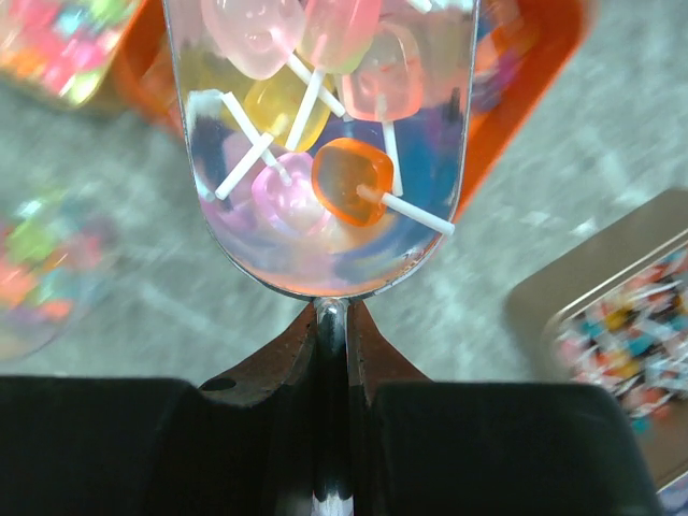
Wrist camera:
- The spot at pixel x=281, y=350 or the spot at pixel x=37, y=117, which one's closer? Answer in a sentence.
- The spot at pixel x=281, y=350 is closer.
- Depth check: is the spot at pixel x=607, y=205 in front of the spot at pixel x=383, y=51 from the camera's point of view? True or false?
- False
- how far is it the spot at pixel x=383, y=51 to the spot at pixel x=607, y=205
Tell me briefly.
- Estimated: 288 millimeters.
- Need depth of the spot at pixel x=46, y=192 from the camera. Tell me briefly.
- 241 millimeters from the camera.
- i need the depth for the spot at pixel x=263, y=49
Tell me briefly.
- Roughly 101 millimeters.
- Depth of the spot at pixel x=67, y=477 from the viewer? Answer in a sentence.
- I'd say 29 millimeters.
